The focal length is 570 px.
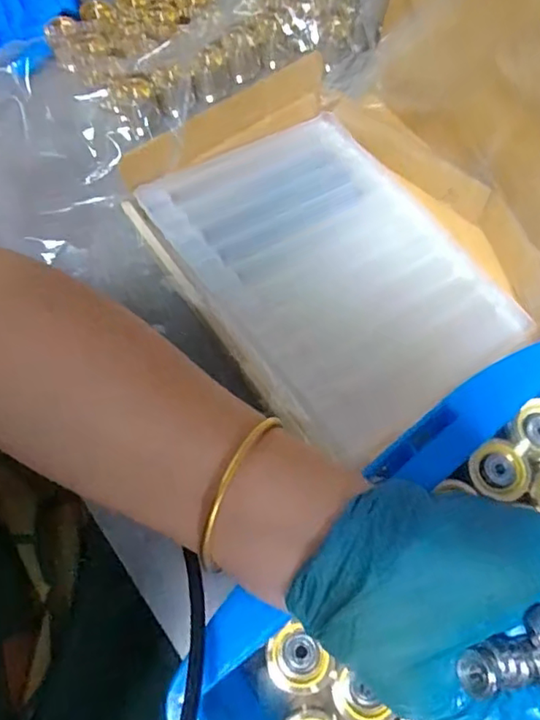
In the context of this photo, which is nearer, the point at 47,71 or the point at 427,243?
the point at 427,243

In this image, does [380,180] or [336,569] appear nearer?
[336,569]

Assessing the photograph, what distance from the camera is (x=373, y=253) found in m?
0.356

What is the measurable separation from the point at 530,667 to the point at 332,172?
12.11 inches

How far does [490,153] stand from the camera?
13.57 inches

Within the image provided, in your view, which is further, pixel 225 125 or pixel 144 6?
pixel 144 6

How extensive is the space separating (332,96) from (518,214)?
156 millimetres

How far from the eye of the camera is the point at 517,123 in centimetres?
32.7

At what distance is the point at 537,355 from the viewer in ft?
0.841

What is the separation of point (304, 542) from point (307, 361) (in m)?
0.135

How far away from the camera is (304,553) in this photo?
0.199m

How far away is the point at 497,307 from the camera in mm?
355

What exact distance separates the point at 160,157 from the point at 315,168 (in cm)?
10.6

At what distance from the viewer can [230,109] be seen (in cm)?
36.6

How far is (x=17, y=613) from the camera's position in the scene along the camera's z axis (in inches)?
12.59

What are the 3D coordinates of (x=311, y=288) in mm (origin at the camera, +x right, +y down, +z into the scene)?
(26, -44, 344)

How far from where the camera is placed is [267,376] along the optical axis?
31.8 cm

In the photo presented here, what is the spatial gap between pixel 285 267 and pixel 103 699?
0.258 meters

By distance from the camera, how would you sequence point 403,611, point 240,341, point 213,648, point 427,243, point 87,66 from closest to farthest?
point 403,611
point 213,648
point 240,341
point 427,243
point 87,66

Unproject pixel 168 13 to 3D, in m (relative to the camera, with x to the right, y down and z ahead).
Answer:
(-0.082, -0.281, 0.445)

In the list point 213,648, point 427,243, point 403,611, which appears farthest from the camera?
point 427,243

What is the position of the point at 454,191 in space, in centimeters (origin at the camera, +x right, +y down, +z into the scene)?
(12.9, -11.8, 38.7)

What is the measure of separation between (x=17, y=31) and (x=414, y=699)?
53.5 cm
